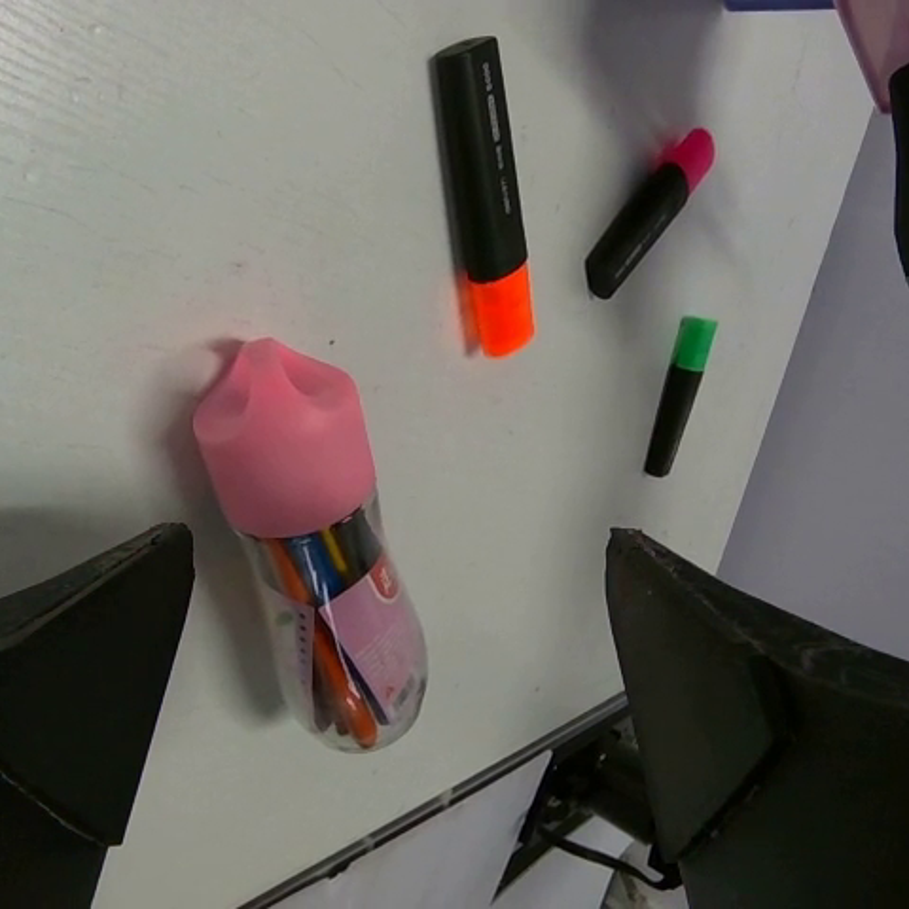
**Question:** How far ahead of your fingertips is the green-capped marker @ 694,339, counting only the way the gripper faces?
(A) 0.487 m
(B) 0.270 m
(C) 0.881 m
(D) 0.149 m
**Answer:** (B) 0.270 m

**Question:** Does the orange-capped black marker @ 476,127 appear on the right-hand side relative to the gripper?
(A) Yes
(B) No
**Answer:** (A) Yes

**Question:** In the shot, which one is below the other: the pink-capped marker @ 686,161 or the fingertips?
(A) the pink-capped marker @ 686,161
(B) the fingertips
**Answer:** (B) the fingertips

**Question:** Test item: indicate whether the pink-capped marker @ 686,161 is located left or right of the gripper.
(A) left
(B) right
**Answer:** (B) right

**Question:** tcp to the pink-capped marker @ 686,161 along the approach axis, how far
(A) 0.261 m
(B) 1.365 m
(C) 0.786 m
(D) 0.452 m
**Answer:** (A) 0.261 m

